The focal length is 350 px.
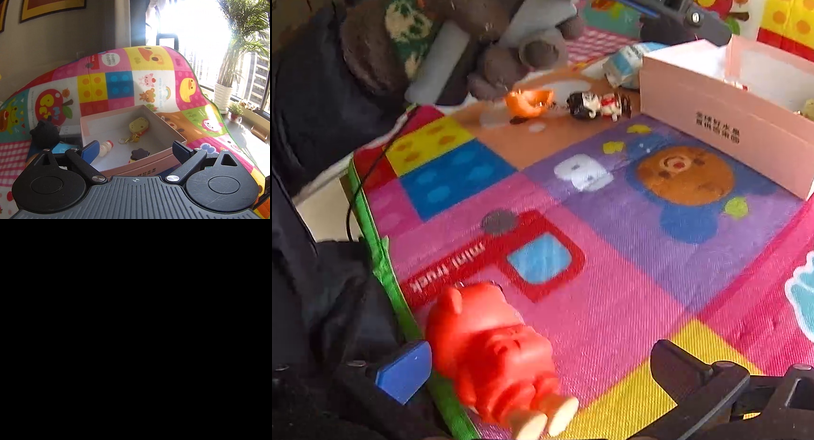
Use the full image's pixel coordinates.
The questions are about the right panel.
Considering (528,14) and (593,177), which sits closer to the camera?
(528,14)

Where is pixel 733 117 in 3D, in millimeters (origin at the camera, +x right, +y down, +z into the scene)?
(162, -92, 263)

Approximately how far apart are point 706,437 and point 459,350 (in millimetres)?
103

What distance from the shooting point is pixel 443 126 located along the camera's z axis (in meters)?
0.42

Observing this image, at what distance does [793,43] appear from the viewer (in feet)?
1.21

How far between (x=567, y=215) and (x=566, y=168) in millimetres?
63

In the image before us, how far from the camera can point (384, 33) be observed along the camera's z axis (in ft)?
0.66

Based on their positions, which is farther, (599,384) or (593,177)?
(593,177)

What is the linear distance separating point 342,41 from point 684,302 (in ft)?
0.96

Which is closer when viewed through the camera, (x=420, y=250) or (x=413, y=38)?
(x=413, y=38)

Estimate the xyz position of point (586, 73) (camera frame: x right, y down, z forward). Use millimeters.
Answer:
(63, -213, 480)

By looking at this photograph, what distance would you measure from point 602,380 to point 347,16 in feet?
0.96

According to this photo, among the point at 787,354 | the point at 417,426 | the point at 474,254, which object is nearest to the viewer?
the point at 417,426

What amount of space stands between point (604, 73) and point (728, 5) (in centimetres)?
25.5

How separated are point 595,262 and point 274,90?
0.950 ft

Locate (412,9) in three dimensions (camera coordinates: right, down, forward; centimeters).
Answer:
(-8.2, -13.8, 18.7)

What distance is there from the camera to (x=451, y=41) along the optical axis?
0.654 feet

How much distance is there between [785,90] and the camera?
35.1 cm

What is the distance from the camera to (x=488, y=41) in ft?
0.67

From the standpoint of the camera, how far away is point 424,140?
0.41 metres

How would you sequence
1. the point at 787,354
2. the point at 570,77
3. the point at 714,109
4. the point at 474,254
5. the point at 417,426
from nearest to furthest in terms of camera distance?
the point at 417,426, the point at 787,354, the point at 474,254, the point at 714,109, the point at 570,77

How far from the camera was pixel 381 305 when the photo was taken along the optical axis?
0.22m

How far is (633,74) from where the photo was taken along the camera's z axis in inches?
15.13
